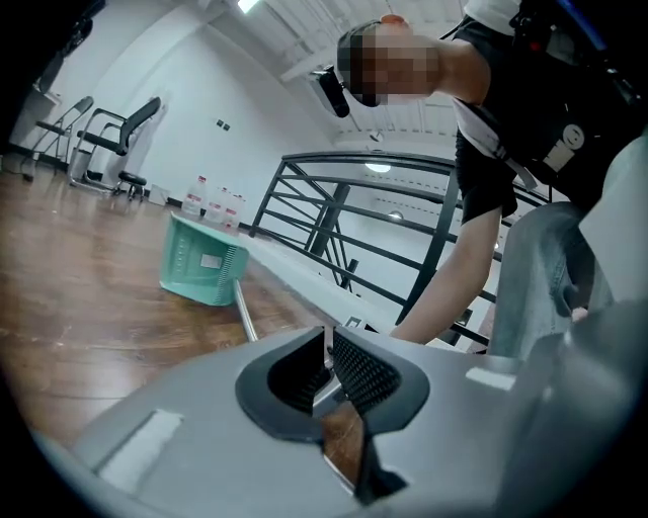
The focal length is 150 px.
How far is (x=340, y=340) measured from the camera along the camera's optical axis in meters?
0.094

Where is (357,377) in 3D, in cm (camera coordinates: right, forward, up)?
(2.0, 7.5, -7.1)

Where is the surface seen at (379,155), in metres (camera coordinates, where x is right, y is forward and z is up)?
(0.322, 0.756, 0.593)

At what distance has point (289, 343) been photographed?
0.081 metres

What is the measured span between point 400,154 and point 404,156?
0.027 m

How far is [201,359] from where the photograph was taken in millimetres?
55

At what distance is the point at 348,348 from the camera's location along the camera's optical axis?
84mm

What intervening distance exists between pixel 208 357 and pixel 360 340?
3.35 inches

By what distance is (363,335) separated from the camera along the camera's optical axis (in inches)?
3.57

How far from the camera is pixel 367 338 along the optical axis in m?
0.086

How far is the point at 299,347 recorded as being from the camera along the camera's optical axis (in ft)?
0.254

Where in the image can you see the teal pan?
(201, 266)

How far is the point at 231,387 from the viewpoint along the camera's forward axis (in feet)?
0.141

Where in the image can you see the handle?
(247, 316)

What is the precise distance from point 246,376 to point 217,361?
21mm
